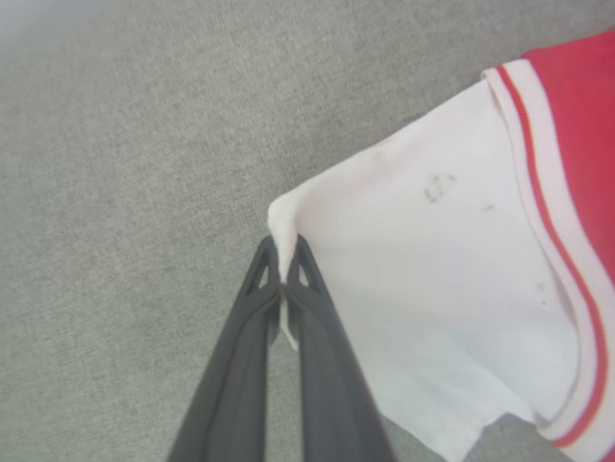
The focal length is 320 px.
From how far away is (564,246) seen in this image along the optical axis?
12.4 centimetres

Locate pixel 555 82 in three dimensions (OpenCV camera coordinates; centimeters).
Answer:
(10.1, -6.1, 12.9)

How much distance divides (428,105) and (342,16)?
0.198ft

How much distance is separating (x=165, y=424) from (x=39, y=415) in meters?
0.076

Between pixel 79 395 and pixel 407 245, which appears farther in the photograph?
pixel 79 395

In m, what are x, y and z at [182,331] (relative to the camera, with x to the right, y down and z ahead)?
(-0.060, 0.047, 0.149)

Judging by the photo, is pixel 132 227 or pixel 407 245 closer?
pixel 407 245

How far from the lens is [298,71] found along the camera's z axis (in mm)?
150

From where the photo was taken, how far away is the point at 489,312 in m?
0.125

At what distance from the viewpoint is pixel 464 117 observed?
0.443ft

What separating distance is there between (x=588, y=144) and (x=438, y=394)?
116 mm

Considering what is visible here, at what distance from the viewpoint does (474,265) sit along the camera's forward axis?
0.419 ft

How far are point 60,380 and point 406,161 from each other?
202mm

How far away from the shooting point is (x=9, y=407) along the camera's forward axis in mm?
163

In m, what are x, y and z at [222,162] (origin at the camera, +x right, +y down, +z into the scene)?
(-0.041, -0.033, 0.152)

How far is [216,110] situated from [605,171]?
16.8 centimetres

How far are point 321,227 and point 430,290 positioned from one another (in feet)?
0.165

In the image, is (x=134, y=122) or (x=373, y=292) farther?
(x=134, y=122)

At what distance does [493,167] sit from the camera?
0.131 m

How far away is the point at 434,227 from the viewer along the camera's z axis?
130 millimetres

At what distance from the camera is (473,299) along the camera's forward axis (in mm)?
127
